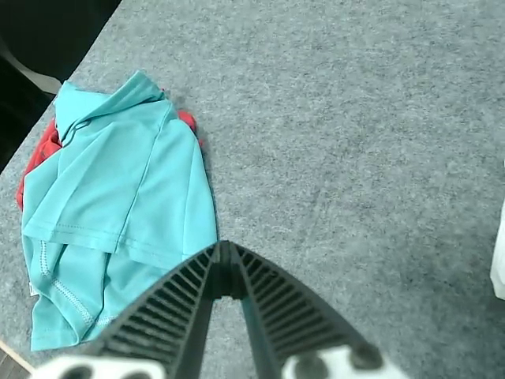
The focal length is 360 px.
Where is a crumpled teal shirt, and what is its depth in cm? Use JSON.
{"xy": [111, 205], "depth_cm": 32.5}
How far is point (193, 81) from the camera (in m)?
0.411
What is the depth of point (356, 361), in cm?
7.4
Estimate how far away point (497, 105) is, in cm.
30.3
